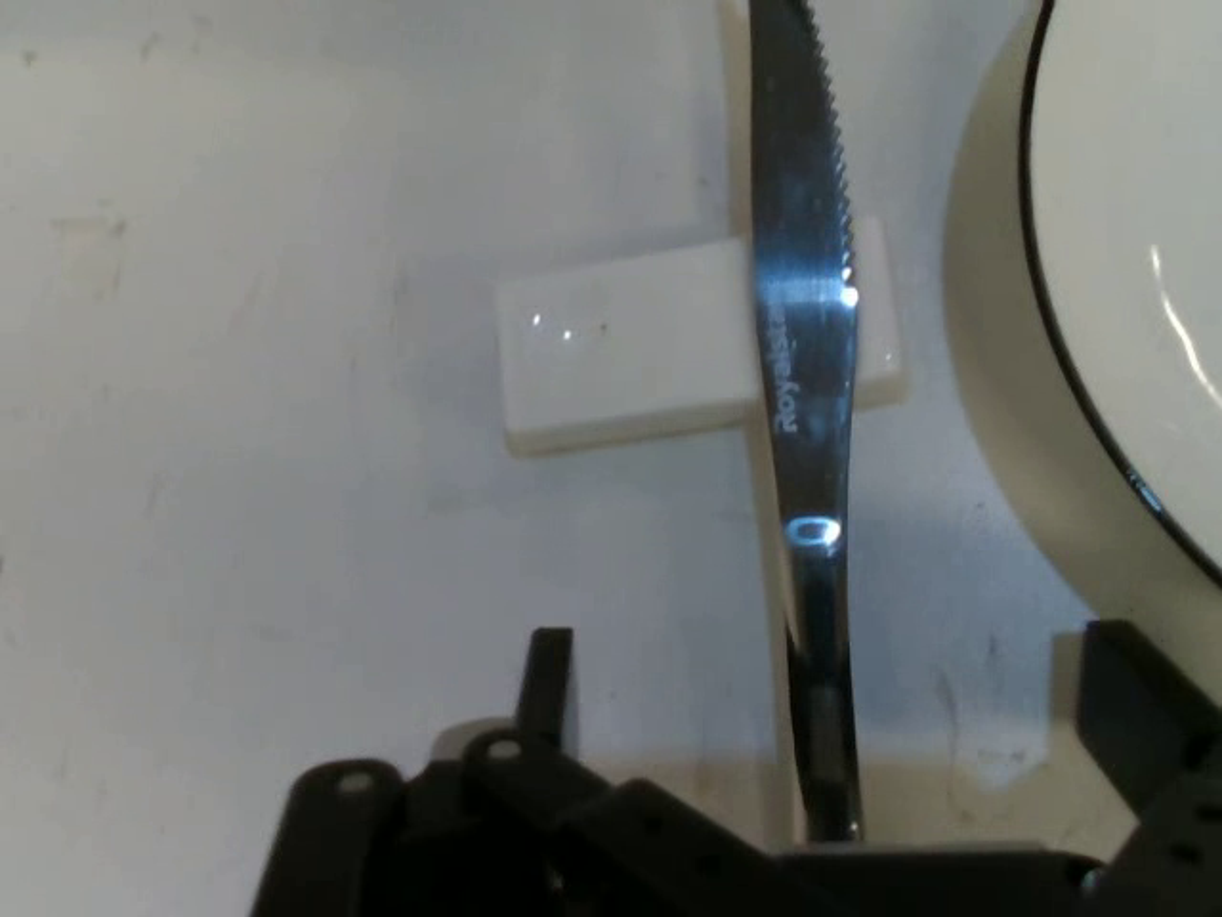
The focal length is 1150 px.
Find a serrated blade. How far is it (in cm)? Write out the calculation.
Pixel: (799, 201)
Opposite edges: (768, 421), (850, 418)
Span in the image = √((850 − 768)² + (421 − 418)²) = 82 px
Physical span ≈ 1.4 cm
Depth = focal length × physical span / span in the image = 1150 × 1.4 / 82 = 19.6 cm
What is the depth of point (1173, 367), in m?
0.195
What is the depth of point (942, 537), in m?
0.210
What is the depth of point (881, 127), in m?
0.226
